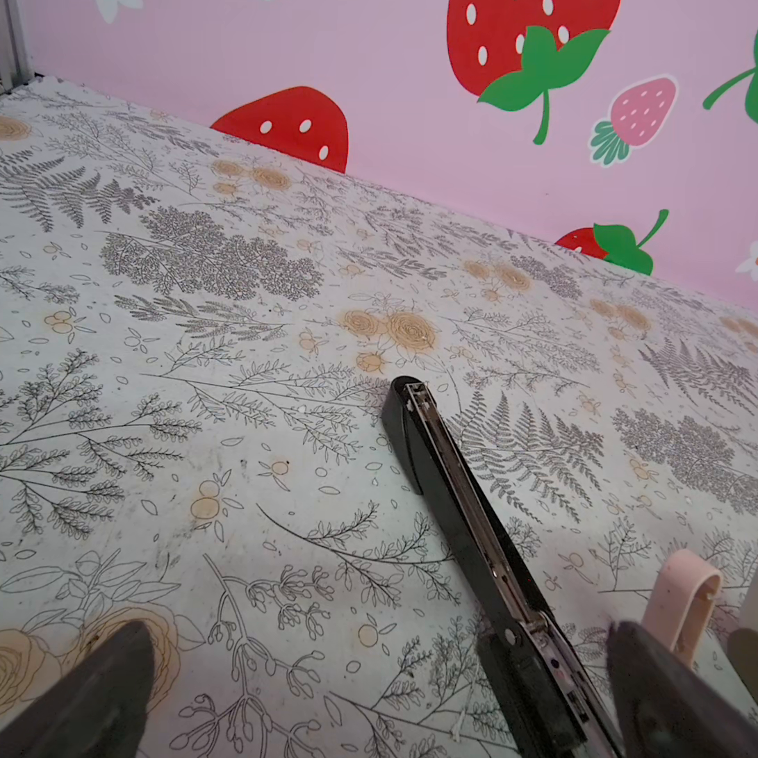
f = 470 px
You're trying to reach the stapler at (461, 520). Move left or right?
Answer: Right.
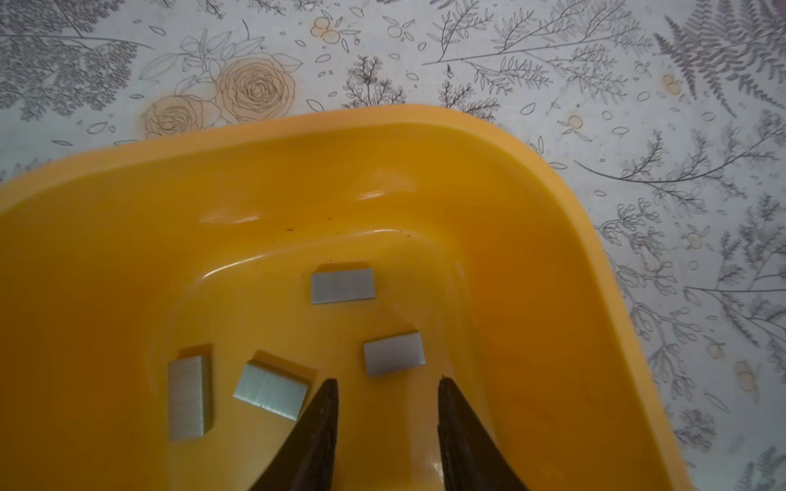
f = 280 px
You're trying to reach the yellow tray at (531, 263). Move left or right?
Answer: Right.
